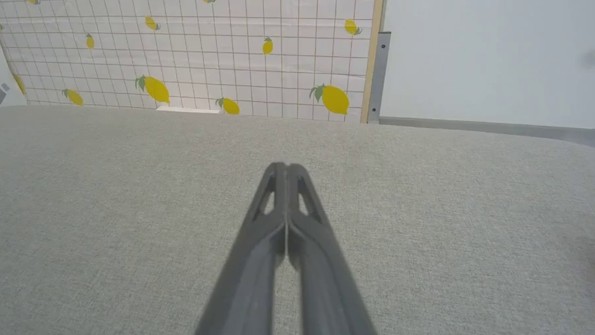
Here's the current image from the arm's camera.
How much is the distance from pixel (106, 321) to pixel (123, 50)? Give it in millimetres. Answer: 985mm
How much is the distance from pixel (126, 85) to pixel (445, 8)? Give it in millimetres. Answer: 1017mm
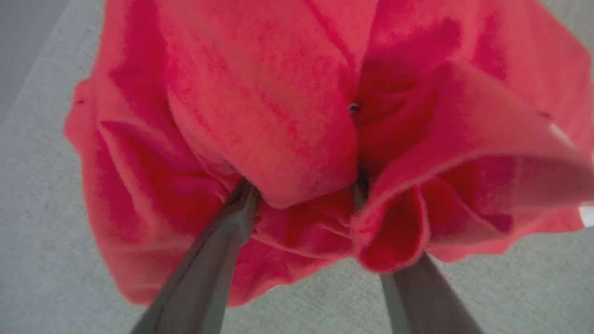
How much is the distance from pixel (439, 298) to pixel (507, 321)? Give it in millimetres. Answer: 114mm
How much is the distance from pixel (63, 172) to pixel (468, 270)? Give it in millimetres. Answer: 238mm
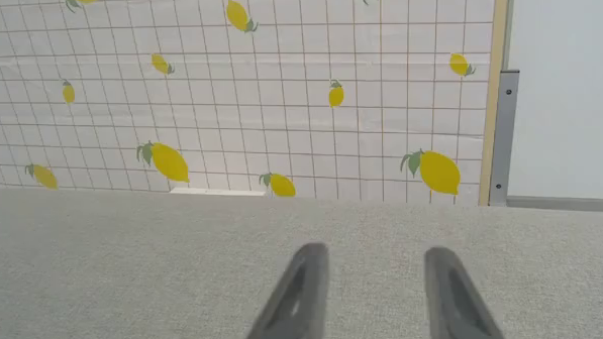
How much is the distance from pixel (564, 266) to pixel (444, 111)? Give it in millimetres. Answer: 601mm
How much is the distance from pixel (147, 331) to pixel (353, 37)? Give it in millimetres. Answer: 716mm
